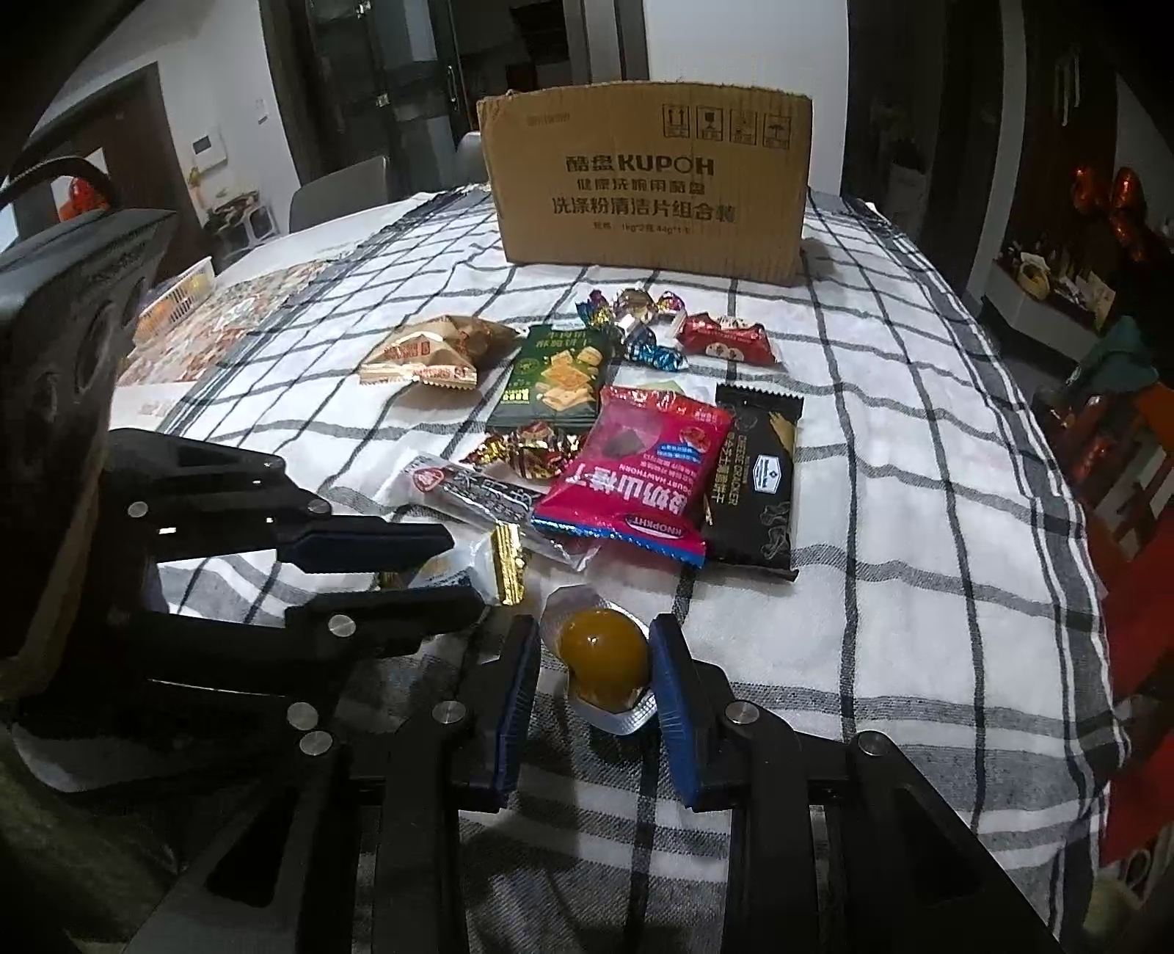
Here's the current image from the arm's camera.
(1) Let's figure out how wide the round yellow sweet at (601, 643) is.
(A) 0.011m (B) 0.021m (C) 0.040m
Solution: B
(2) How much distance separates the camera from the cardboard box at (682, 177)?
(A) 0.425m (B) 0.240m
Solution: B
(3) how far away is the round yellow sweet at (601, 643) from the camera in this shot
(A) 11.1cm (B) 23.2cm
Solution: A
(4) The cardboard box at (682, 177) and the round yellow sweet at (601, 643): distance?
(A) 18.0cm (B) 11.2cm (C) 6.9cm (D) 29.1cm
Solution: D
